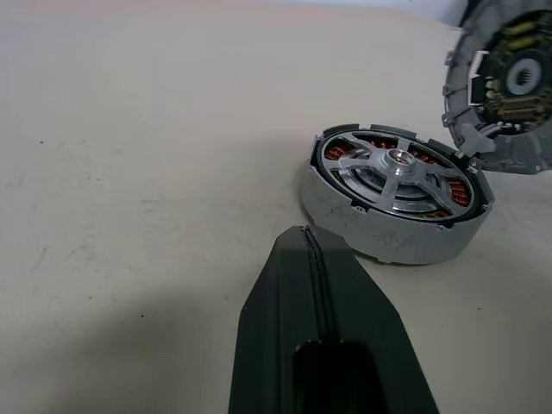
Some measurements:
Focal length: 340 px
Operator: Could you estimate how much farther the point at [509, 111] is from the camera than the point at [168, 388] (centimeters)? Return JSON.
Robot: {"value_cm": 4.9}
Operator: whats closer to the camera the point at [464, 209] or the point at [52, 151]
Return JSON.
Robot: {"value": "point at [464, 209]"}
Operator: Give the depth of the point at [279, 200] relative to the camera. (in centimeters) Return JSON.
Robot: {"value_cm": 18.2}
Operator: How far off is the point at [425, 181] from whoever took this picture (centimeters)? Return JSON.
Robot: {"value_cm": 16.4}
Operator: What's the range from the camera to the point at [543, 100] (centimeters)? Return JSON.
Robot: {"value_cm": 14.0}
